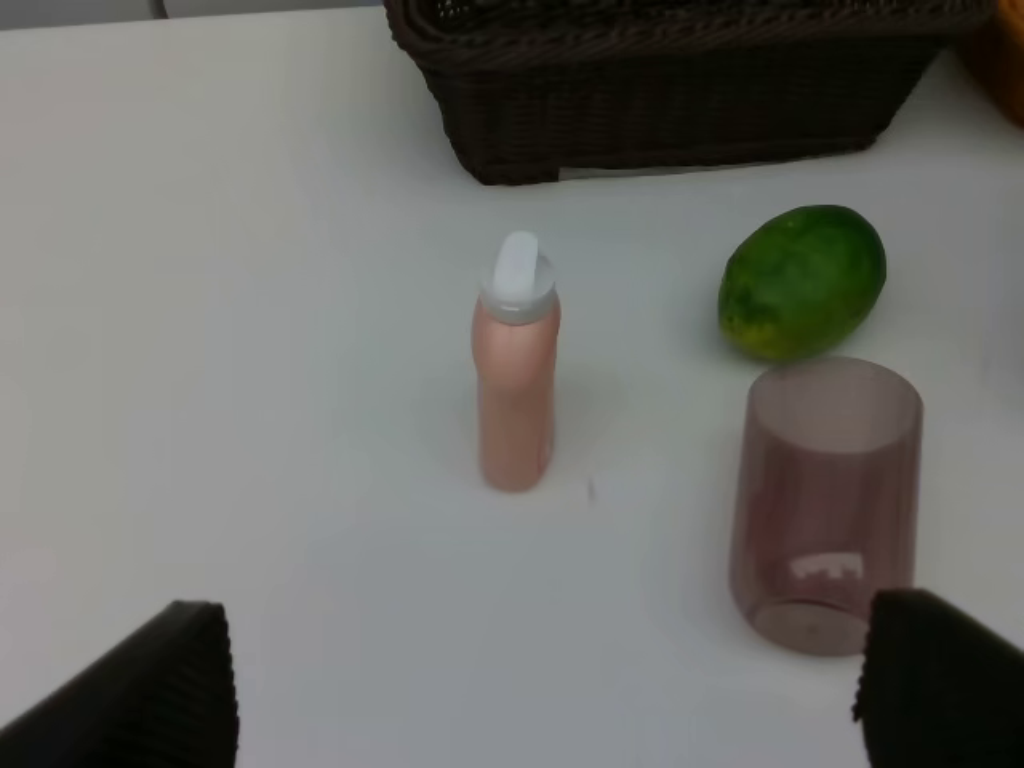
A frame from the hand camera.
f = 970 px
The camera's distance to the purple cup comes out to 33.7 cm.
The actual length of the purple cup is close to 10.9 cm.
